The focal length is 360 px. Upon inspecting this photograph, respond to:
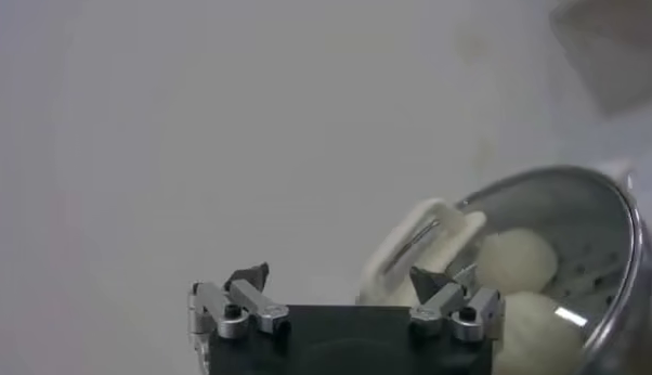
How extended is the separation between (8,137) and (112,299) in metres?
0.310

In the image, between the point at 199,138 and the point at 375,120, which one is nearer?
the point at 199,138

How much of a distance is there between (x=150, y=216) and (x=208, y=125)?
186mm

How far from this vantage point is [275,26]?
0.655 m

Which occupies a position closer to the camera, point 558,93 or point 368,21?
point 368,21

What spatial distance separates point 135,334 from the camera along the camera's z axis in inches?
23.87

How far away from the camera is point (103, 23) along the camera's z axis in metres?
0.598

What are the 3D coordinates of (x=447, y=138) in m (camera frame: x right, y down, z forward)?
(0.244, -0.099, 0.712)

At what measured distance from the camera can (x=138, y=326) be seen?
607 millimetres

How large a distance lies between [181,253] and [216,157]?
0.579 ft

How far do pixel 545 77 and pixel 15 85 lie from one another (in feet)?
3.237

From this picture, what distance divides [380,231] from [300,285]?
0.596 ft

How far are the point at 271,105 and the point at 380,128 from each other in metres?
0.212

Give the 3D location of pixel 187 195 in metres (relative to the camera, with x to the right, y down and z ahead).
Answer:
(-0.242, 0.014, 0.623)

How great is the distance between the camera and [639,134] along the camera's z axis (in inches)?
30.74

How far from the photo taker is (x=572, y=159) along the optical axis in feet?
2.491

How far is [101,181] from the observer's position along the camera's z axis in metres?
0.597

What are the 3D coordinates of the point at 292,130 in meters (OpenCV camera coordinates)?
(-0.061, -0.105, 0.658)

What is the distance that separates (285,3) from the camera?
2.160ft

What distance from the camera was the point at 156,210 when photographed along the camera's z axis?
2.010ft
